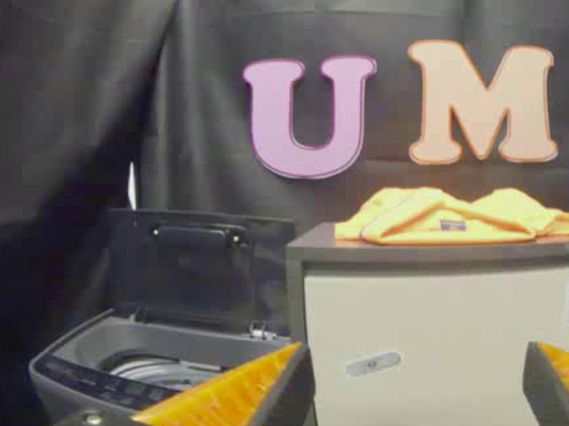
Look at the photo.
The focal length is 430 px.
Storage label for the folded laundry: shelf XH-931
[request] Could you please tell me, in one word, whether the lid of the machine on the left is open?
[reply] Yes
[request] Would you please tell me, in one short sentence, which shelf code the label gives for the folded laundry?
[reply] The label gives shelf XH-931.
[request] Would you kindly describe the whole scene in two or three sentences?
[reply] A dark washing machine with its lid raised stands on the left, beside a cabinet with a pale front and yellow fabric lying on top. Behind them hangs a black cloth with a purple letter U and a peach letter M on it. Parts of the gripper, with orange inner surfaces, show at the bottom of the view.
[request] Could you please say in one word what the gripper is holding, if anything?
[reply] Nothing
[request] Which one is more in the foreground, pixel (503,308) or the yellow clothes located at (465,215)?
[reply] Pixel (503,308).
